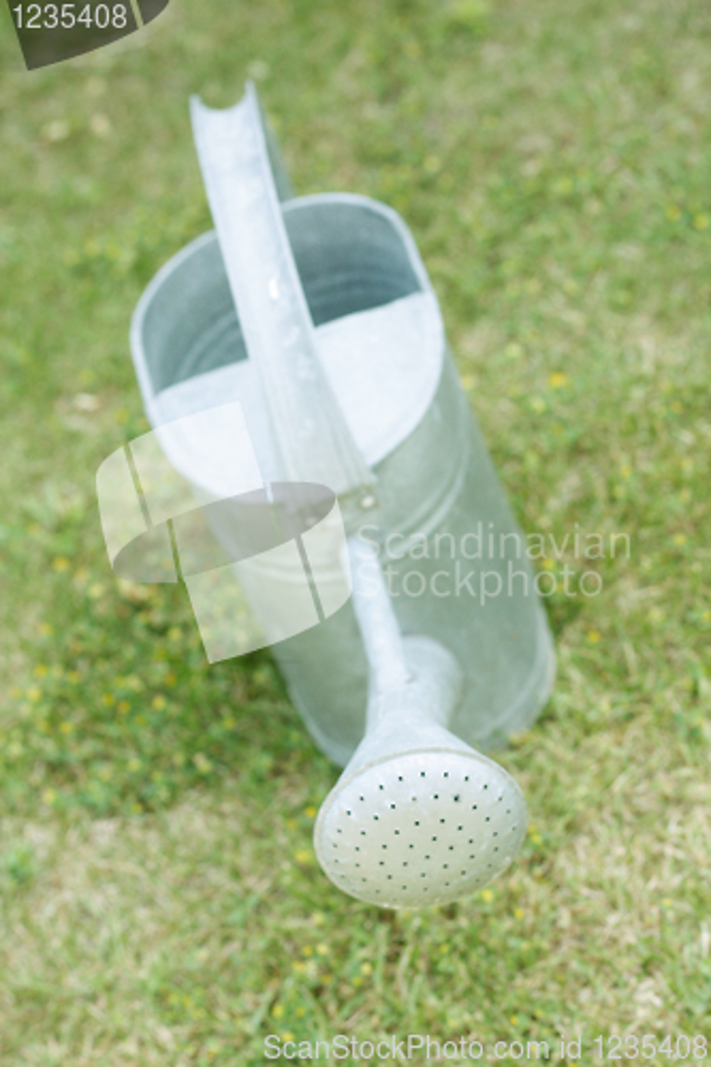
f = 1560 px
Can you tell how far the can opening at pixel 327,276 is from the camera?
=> 102.0 cm
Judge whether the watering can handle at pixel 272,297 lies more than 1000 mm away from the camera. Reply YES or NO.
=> NO
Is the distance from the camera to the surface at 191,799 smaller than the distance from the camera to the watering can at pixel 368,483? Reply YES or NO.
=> NO
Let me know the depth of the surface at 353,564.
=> 87.3 cm
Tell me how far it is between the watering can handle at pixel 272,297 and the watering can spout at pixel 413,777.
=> 25.4 cm
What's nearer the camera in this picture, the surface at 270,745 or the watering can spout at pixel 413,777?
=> The watering can spout at pixel 413,777
